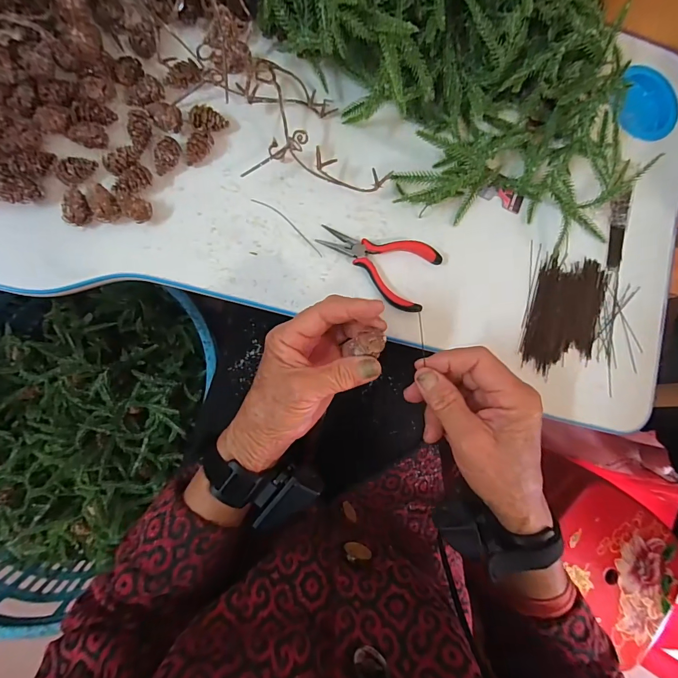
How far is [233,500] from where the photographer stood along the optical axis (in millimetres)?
303

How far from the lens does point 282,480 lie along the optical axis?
1.057 ft

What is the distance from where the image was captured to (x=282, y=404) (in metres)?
0.277

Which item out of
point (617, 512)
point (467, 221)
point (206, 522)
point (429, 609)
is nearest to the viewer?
point (429, 609)

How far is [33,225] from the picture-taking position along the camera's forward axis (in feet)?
1.164

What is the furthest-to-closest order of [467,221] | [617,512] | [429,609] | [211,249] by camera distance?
1. [617,512]
2. [467,221]
3. [211,249]
4. [429,609]

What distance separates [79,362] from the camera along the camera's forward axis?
664mm

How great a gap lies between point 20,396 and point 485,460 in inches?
31.91

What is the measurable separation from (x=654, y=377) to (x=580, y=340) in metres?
0.100

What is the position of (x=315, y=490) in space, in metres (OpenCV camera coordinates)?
(-0.020, 0.128, 0.323)

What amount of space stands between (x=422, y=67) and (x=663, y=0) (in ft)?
1.520

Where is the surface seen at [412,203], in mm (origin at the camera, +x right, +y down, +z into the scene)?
(79, -146, 410)

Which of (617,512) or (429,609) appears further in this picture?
(617,512)

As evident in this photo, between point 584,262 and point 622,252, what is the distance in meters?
0.056

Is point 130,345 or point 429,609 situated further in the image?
point 130,345

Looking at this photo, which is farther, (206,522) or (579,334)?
(579,334)

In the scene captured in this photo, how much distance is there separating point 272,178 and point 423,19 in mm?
203

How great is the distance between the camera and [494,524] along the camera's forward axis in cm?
28.6

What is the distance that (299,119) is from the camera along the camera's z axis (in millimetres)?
399

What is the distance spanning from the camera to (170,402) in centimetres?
68.7

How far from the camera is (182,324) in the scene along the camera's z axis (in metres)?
0.760

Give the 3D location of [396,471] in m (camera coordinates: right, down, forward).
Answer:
(0.069, 0.156, 0.451)

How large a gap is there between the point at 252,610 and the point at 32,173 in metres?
0.411
